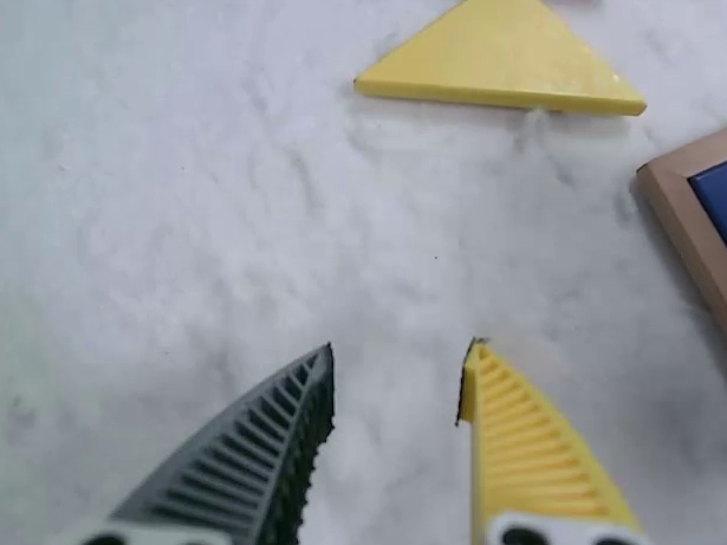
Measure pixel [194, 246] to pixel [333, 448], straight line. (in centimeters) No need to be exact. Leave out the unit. 7
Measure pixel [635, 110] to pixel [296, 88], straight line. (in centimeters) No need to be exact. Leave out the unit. 10
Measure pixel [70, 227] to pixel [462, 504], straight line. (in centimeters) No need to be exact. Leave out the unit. 14
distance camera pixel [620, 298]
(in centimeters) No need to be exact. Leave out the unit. 16
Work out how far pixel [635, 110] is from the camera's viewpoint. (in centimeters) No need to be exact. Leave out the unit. 16
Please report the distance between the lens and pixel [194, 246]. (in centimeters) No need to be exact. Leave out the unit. 16
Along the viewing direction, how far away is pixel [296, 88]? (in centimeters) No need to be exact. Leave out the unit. 16
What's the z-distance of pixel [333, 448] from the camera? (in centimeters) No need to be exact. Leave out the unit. 16
